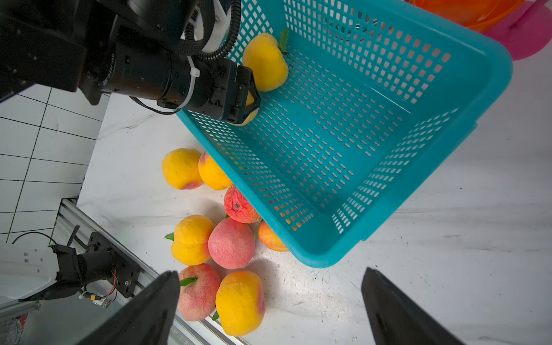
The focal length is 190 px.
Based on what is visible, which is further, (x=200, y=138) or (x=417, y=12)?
(x=200, y=138)

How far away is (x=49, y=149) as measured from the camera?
0.559 metres

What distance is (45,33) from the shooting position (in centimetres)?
11.7

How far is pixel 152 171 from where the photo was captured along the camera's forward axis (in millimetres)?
464

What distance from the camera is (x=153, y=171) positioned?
46.2 centimetres

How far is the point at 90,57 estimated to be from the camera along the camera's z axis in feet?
0.503

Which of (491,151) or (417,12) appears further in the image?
(491,151)

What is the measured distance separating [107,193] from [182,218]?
0.271 metres

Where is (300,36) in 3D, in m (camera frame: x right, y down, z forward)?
(0.052, -0.222, 0.337)

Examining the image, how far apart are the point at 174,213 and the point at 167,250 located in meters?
0.073

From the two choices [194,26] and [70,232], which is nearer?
[194,26]

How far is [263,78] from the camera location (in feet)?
1.039

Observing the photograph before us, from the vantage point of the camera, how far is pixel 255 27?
0.337 m

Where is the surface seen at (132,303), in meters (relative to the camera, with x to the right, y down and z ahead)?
(-0.052, 0.046, 0.073)

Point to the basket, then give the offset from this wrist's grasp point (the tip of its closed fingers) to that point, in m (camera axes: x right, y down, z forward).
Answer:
[418, 167], offset (0.138, -0.055, 0.085)

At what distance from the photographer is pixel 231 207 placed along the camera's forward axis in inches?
11.67

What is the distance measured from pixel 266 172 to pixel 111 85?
21.1cm

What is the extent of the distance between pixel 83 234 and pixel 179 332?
395 millimetres
